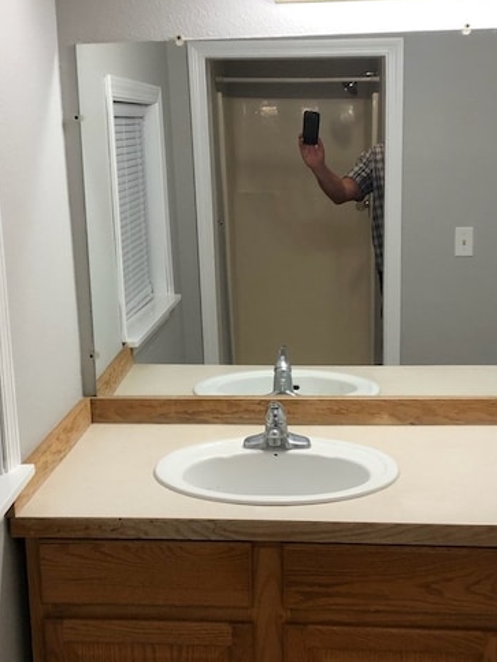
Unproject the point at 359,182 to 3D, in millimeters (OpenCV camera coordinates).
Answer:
(246, -330, 2299)

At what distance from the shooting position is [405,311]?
92.8 inches

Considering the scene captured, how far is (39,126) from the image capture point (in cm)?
212

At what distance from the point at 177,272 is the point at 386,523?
863 mm

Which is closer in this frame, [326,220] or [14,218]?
[14,218]

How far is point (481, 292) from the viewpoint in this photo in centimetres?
232

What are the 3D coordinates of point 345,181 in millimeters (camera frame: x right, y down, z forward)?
(216, -334, 2302)

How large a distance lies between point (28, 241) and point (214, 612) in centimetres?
80

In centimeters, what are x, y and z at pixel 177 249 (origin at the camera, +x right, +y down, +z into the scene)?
(-17, -19, 237)

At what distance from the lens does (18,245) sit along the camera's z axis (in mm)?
1951

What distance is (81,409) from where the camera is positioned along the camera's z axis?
7.67ft

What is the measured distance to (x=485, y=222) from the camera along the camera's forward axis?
230cm

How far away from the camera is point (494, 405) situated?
2.34 metres

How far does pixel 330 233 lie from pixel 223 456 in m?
0.57

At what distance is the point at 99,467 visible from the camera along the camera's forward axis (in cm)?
210

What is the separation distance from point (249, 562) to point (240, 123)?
39.3 inches

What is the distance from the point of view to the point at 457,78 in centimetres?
225

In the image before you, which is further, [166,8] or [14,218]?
[166,8]

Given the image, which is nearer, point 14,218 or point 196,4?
point 14,218

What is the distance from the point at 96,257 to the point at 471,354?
2.93 feet

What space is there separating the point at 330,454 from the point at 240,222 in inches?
22.7
